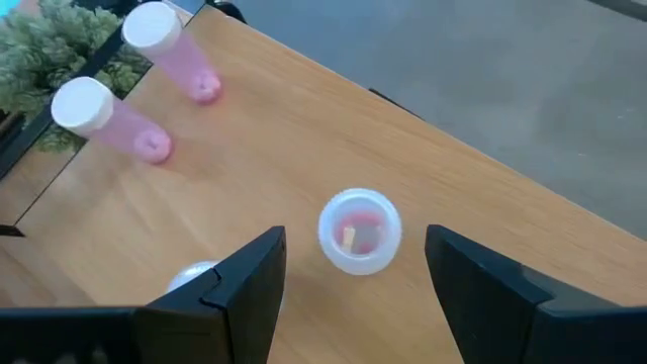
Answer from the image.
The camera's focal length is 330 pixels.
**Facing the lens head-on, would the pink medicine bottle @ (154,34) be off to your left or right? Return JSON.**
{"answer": "right"}

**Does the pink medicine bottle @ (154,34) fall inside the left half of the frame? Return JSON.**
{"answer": "yes"}

